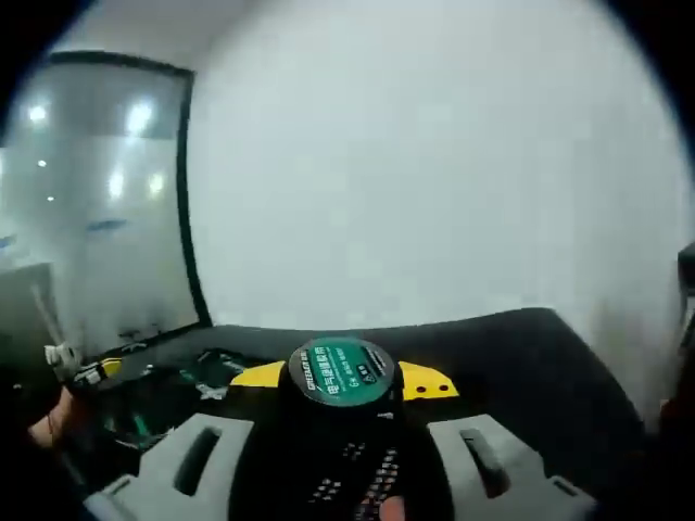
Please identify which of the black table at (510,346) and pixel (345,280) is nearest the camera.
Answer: black table at (510,346)
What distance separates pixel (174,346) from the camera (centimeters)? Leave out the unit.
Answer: 59.0
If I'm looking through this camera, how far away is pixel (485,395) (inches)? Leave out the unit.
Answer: 7.0
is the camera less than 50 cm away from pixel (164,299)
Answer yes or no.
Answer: No
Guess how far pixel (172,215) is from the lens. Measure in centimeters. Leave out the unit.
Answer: 85.4
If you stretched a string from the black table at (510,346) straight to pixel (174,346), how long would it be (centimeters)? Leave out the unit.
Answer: 91.6
